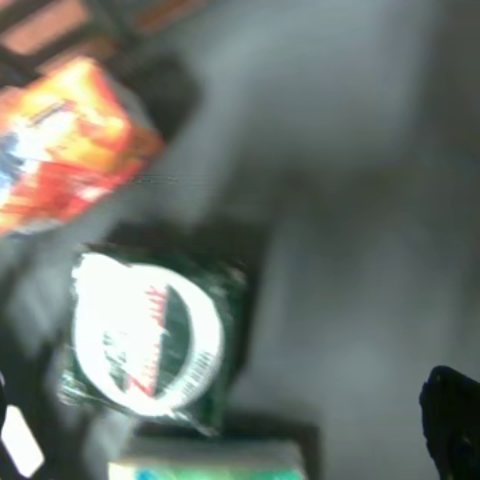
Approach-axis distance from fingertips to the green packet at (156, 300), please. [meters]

It's 0.064 m.

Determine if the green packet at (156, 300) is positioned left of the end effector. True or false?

True.

